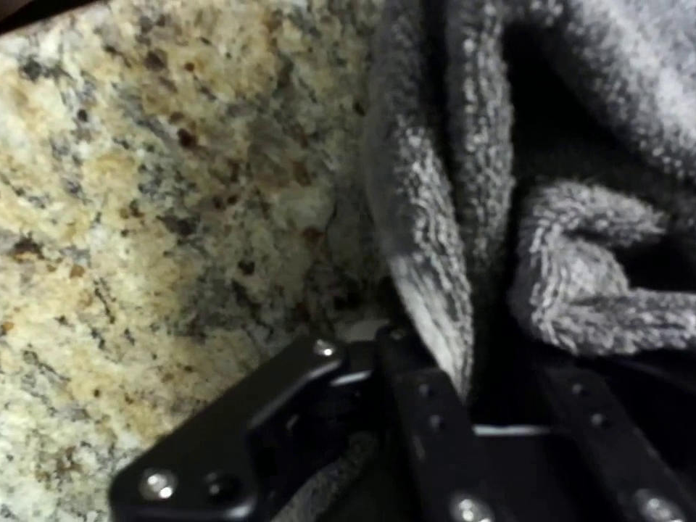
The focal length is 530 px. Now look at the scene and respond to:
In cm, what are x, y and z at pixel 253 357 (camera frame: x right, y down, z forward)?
(-3.1, 3.2, 17.5)

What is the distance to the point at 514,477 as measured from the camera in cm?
8.6

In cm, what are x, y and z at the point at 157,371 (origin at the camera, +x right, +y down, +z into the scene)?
(-6.1, 3.5, 16.8)

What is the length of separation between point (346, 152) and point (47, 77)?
8.9 cm

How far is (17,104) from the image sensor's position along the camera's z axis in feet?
0.489

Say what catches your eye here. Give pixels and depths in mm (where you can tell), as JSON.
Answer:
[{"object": "grey towel", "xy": [681, 95]}, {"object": "granite counter", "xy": [93, 217], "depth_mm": 158}]

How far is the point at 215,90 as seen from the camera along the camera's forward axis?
16.1 cm

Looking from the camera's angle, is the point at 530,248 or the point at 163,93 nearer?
the point at 530,248

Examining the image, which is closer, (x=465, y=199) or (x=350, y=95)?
(x=465, y=199)

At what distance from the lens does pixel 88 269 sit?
0.159m

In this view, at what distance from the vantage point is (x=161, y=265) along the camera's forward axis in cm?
16.4

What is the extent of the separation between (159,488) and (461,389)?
0.066m

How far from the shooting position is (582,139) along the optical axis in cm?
13.3

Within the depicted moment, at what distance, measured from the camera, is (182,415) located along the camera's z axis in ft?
0.565

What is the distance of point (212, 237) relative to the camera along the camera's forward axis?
167 millimetres

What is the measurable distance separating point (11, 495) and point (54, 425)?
0.025 meters

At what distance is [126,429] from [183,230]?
2.61 inches
